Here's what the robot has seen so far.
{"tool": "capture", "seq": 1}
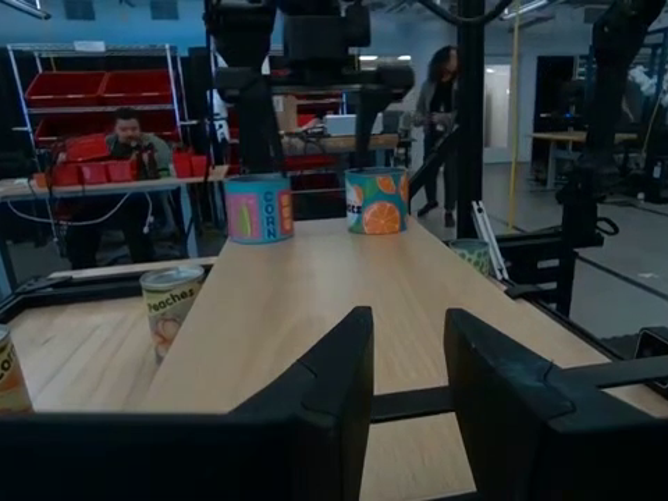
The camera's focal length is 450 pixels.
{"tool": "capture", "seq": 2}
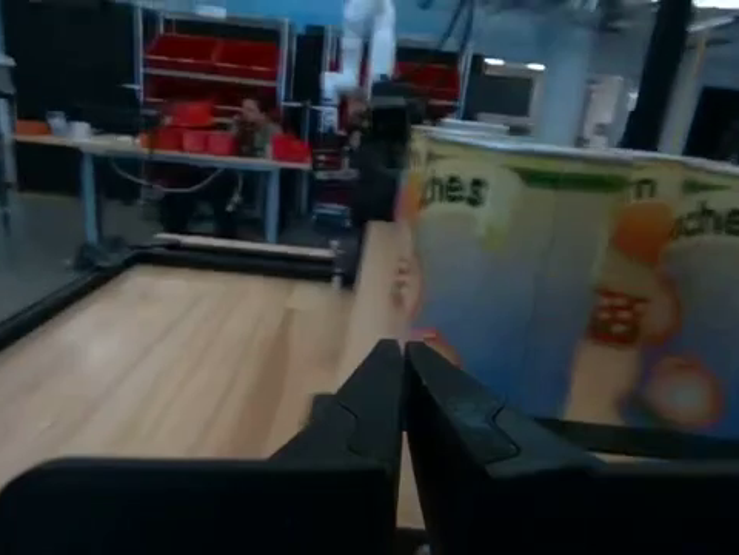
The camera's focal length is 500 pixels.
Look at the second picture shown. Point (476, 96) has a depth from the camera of 4.264 meters.
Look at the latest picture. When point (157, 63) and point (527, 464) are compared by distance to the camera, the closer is point (527, 464).
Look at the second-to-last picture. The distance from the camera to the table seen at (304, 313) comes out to 0.273 meters.
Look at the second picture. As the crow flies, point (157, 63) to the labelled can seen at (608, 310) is 4.330 meters.
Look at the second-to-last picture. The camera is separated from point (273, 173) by 0.460 meters.
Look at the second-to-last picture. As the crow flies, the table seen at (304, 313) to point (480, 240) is 0.578 meters.
